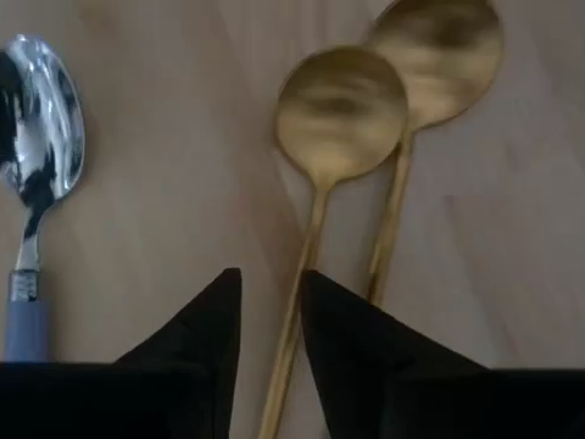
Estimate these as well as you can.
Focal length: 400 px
Would moving the gripper rightward in the image take it from the lavender handle toward the gold spoon at pixel (343, 98)?
yes
Is nudging the lavender handle to the right in the camera frame the way to close the gap between it and the gripper?
yes
Which side should I shove the silver spoon at pixel (34, 123) from, right or left, so it slides out of the frame across the closer side edge?
right
Going straight to the silver spoon at pixel (34, 123) from the gold spoon at pixel (343, 98), does the wrist move toward the image's left or right side?
left
Ranked by vertical place in the image, with rank 1 nearest the top edge, which of the lavender handle or the silver spoon at pixel (34, 123) has the higher-numbered rank?
the lavender handle
